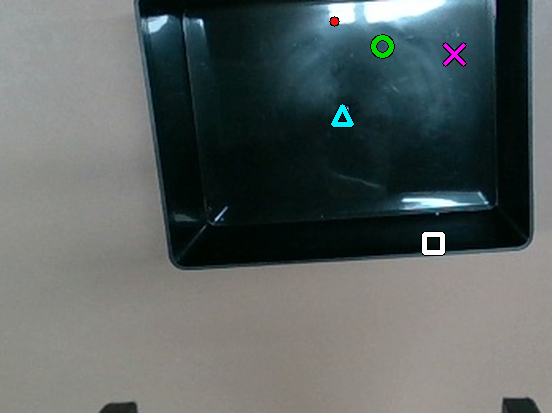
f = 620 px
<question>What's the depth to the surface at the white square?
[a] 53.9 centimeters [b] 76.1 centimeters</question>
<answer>a</answer>
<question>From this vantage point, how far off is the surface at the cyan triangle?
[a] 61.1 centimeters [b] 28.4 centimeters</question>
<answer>a</answer>
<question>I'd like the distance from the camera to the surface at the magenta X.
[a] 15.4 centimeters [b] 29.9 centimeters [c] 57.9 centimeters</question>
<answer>c</answer>
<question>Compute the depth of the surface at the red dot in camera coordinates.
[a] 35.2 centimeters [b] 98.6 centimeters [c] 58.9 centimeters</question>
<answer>c</answer>
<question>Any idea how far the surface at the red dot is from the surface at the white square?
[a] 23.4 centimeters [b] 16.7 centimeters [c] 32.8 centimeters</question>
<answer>a</answer>
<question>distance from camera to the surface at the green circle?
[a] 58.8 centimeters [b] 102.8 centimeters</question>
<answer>a</answer>
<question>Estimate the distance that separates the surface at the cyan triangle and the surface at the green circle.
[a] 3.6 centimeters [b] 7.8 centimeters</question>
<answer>b</answer>
